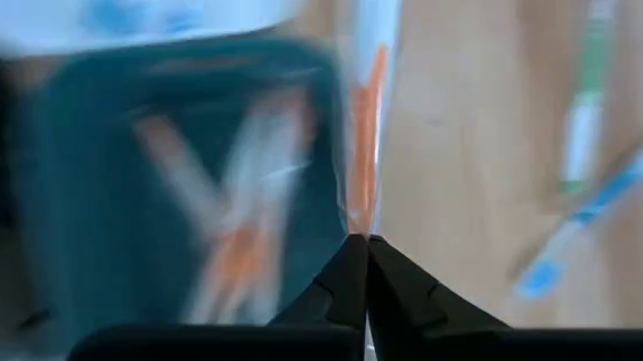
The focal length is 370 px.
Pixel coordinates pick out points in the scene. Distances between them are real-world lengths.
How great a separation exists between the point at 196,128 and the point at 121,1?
0.084 metres

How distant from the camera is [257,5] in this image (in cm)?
23.2

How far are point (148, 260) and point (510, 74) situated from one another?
10.48 inches

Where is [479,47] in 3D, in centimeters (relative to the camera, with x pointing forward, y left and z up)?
(24.5, -10.6, 8.9)

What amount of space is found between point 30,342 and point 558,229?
365 mm

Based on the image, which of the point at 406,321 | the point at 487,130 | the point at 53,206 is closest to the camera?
the point at 406,321

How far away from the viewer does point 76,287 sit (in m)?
0.221

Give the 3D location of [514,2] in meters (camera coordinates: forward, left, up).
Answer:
(0.245, -0.130, 0.119)

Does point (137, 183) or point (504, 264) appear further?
point (504, 264)

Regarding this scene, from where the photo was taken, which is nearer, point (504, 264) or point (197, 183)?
point (197, 183)

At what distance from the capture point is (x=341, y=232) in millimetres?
243

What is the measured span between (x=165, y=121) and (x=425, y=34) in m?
0.175

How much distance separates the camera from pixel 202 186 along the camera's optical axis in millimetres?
233

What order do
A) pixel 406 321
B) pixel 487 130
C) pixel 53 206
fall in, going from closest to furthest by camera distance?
pixel 406 321, pixel 53 206, pixel 487 130

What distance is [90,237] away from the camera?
8.82 inches

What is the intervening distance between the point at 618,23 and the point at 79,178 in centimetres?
36.8

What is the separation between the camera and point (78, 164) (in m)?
0.222

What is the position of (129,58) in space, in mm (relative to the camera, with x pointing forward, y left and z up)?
(220, 113, 72)

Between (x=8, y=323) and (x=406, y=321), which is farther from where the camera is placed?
(x=8, y=323)

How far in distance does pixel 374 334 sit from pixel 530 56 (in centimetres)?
23.9

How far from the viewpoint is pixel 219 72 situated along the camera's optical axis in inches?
8.93

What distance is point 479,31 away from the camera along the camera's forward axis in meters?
0.244

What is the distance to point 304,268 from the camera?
0.787ft
